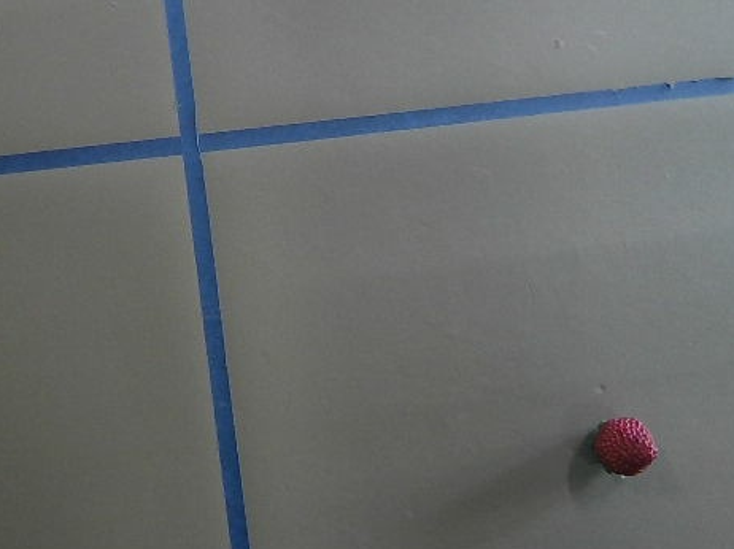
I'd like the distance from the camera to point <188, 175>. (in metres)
0.386 m.
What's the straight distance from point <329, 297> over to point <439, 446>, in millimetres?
99 mm.
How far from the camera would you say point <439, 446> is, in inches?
15.6 in.
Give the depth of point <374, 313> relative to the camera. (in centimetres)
39.4 cm.
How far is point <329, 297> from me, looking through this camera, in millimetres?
392 mm.
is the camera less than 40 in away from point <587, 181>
Yes.
